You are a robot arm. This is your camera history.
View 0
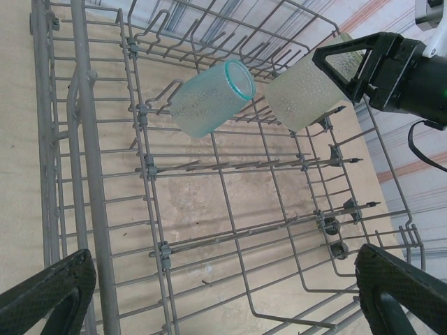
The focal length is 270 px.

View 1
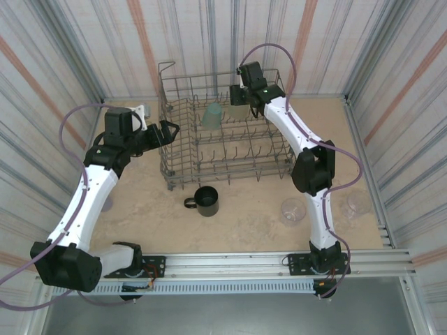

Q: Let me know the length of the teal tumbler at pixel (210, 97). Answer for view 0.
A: 11.9 centimeters
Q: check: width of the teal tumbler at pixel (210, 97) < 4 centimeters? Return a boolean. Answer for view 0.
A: false
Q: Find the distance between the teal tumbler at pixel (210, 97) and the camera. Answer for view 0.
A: 33.1 centimeters
